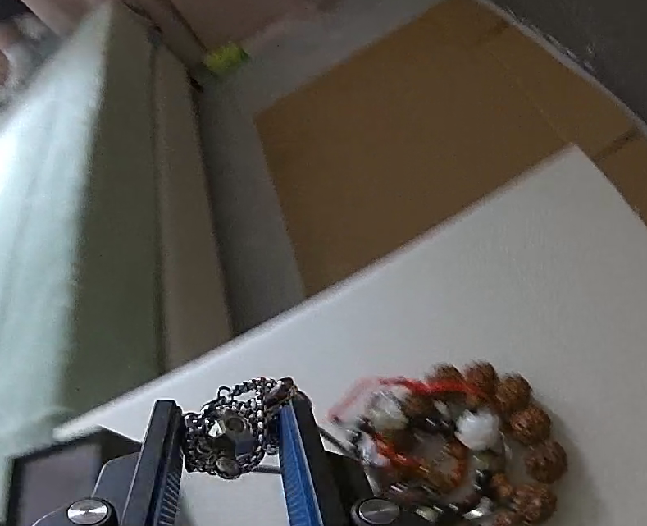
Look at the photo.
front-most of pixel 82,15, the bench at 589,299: the bench at 589,299
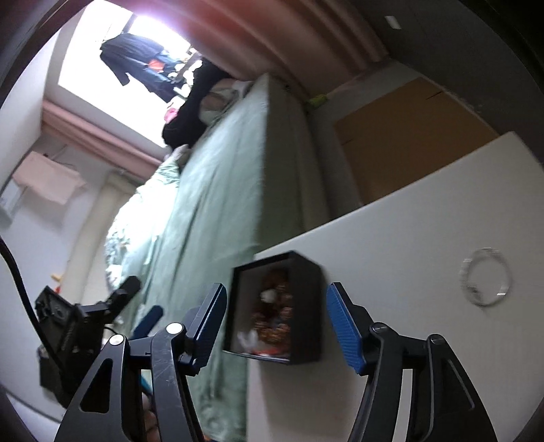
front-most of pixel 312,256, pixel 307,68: pixel 312,256
